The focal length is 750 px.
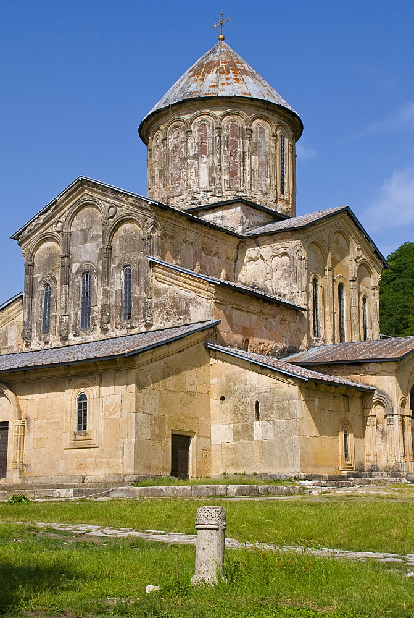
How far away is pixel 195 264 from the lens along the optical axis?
95.1 feet

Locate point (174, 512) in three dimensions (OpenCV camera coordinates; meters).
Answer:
(-0.58, 3.63, 13.40)

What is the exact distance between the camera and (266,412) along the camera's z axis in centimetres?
2338

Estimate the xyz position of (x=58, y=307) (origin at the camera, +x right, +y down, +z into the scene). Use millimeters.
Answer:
(-5838, -61, 29344)

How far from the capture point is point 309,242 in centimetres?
3050

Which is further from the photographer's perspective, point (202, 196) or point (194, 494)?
point (202, 196)

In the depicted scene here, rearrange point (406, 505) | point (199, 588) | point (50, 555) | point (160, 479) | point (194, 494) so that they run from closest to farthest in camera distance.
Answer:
point (199, 588) → point (50, 555) → point (406, 505) → point (194, 494) → point (160, 479)

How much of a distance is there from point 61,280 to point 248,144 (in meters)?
10.6

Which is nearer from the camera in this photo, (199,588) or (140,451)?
(199,588)

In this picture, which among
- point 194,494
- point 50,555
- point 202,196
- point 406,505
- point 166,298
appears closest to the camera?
point 50,555

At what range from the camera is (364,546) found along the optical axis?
33.9 ft

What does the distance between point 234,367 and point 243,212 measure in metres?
10.0

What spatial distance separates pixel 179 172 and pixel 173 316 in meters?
9.86

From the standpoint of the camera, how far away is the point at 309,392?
23.3 meters

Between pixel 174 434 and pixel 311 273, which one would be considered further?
pixel 311 273

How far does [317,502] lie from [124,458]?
8.32 metres

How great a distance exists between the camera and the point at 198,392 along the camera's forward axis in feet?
79.3

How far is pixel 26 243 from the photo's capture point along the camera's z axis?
31.0 m

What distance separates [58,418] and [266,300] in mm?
8773

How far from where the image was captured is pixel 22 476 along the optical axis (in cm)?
2411

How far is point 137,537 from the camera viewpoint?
35.6 ft

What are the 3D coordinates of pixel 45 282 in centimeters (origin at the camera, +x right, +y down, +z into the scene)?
(-652, -108, 3016)

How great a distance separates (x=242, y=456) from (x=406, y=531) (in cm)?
1293
